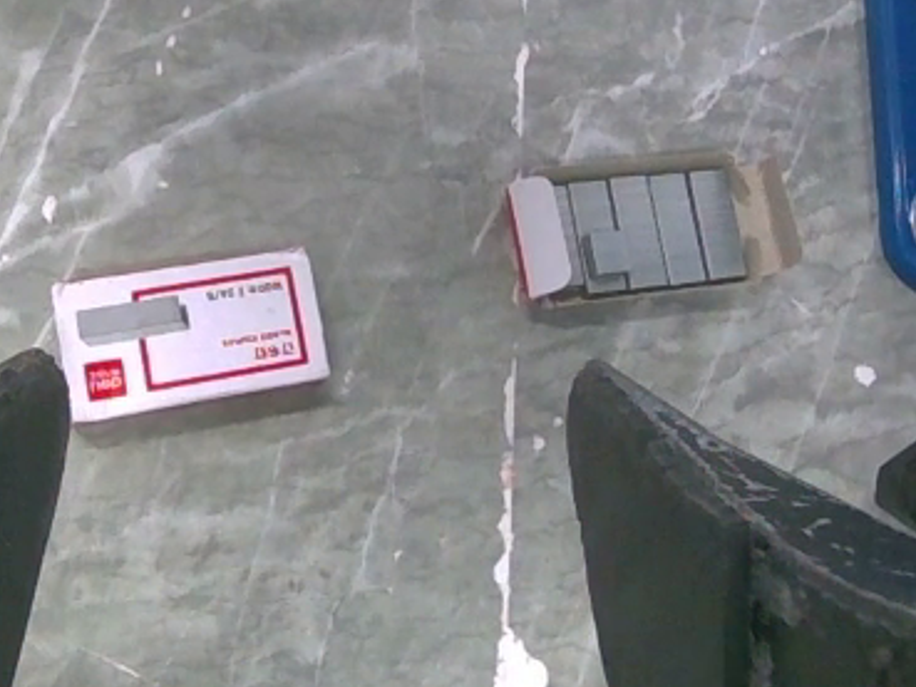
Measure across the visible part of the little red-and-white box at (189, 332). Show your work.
Real size ≈ 3.6 cm
Endpoints: (180, 266), (200, 401)
Apparent size = √((200 - 180)² + (401 - 266)²) = 136 px
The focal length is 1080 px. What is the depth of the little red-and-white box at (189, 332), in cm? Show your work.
Distance = focal length · real size / apparent size = 1080 · 3.6 / 136 = 28.6 cm
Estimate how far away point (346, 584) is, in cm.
29.3
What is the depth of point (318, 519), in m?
0.29
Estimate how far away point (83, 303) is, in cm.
27.9
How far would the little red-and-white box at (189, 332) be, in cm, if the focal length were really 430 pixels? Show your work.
Distance = focal length · real size / apparent size = 430 · 3.6 / 136 = 11.4 cm
